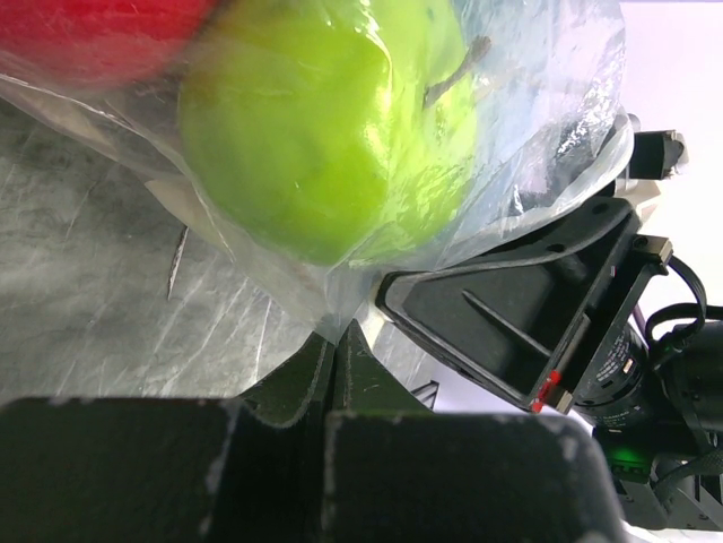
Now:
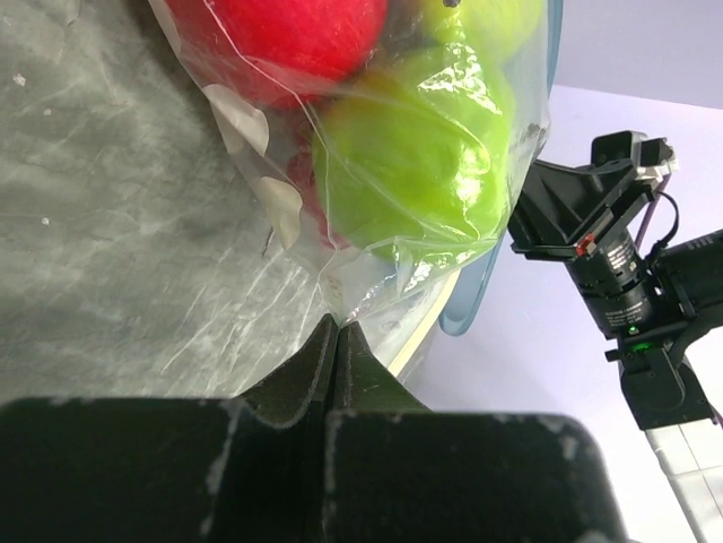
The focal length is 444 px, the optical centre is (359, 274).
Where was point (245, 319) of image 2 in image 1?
[161, 379]
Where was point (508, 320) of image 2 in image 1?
hidden
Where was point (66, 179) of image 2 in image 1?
out of view
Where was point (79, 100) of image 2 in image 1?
out of view
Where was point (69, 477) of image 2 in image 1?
on the gripper
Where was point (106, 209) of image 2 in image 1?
out of view
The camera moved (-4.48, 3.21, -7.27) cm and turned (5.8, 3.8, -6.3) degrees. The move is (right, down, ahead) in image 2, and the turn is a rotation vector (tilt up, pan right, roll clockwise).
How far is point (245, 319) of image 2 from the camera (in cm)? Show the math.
Same point in image 1: (161, 379)
Lens distortion: small
Corrected for the turn = (161, 379) rotated by (-5.8, -3.8, 6.3) degrees = (105, 406)
Shift in x = 105 - 245 = -140 px
Pixels from centre = 105 - 359 = -254 px
Depth = (focal length × move right - pixels from centre × move ahead) / shift = (444 × (-4.48) - (-254) × (-7.27)) / (-140) = (-1989.12 - 1846.58) / (-140) = -3835.7 / (-140) = 27.4 cm
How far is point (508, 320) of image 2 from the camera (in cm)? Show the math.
Same point in image 1: hidden, so can't triangulate
Estimated depth ≈ 83.5 cm
